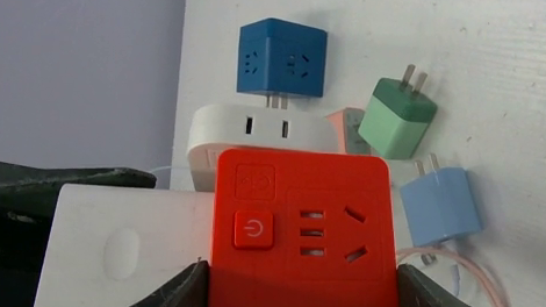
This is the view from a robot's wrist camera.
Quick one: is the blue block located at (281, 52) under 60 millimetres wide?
no
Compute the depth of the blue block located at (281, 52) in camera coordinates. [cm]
37.9 centimetres
